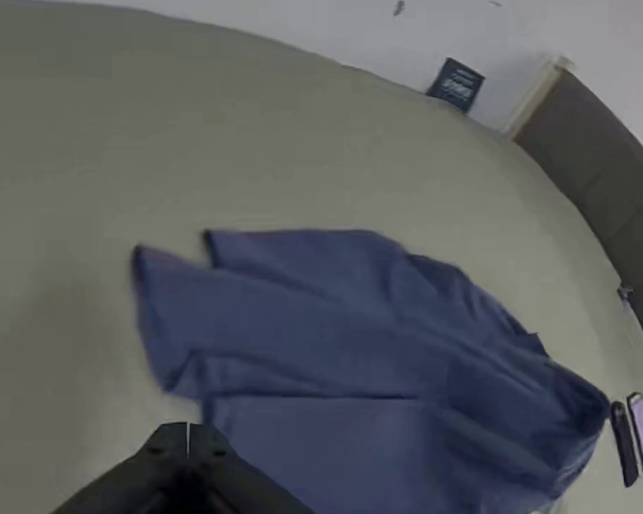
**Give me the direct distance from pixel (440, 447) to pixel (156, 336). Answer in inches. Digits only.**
10.3

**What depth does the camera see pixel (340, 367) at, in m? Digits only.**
0.330

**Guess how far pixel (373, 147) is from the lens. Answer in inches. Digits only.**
25.4

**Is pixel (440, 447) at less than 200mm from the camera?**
no

